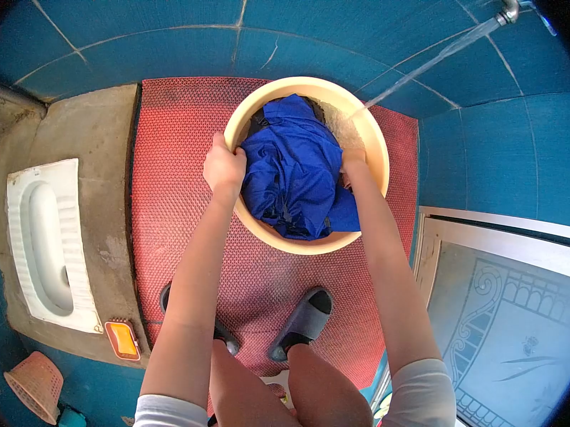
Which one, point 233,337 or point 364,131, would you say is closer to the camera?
point 364,131

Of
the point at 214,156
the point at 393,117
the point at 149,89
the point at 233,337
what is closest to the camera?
the point at 214,156

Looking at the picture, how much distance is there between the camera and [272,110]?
397 millimetres

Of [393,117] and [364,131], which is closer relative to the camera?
[364,131]

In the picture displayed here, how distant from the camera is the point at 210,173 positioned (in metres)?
0.354

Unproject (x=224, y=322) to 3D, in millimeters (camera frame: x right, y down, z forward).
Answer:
(-162, 297, 526)

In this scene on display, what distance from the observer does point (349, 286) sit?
0.628m

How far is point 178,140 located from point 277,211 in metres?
0.291

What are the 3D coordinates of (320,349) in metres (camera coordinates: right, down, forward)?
(0.127, 0.459, 0.630)

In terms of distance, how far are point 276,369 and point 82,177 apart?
784 millimetres

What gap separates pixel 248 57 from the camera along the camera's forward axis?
36.5 centimetres

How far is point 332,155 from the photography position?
0.409 meters

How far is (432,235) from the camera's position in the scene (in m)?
0.619

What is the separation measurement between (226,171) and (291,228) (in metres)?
0.187

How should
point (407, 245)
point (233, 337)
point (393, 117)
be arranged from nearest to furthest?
point (233, 337) < point (393, 117) < point (407, 245)

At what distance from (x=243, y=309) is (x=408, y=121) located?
78.0cm

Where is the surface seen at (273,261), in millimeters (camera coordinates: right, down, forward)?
(-30, 121, 549)

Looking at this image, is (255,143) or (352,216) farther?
(352,216)

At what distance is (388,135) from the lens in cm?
60.9

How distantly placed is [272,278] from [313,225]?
214mm

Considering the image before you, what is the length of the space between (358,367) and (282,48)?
1046 mm

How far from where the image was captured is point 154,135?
432 mm

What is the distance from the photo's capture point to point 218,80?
0.439m
